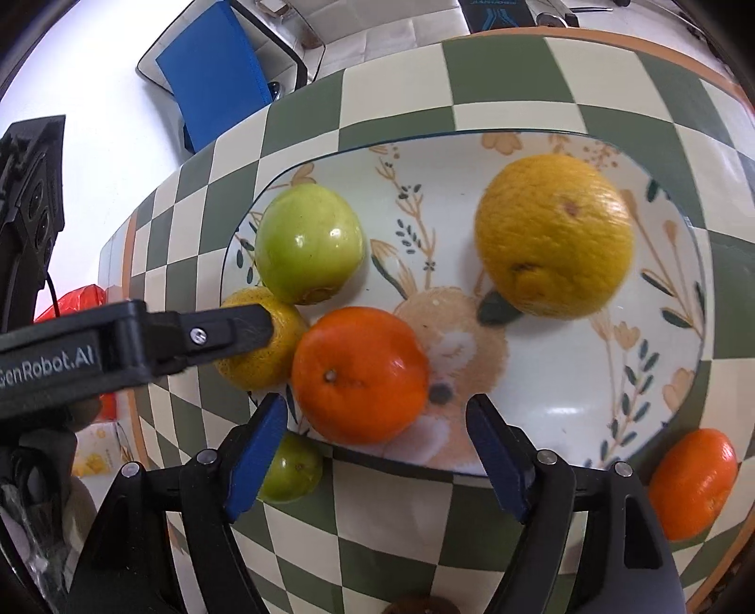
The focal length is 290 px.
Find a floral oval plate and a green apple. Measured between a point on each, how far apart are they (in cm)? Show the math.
Floral oval plate: pixel (591, 387), depth ≈ 10.8 cm
Green apple: pixel (310, 242), depth ≈ 12.0 cm
Offset in the image plane ≈ 14.5 cm
Depth offset = 12.0 - 10.8 = 1.2 cm
Straight-line distance = √(offset in the image plane² + depth offset²) = √(14.5² + 1.2²) = 14.5 cm
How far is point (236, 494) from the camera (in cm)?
6.4
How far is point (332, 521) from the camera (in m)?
0.182
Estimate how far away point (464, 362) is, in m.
0.136
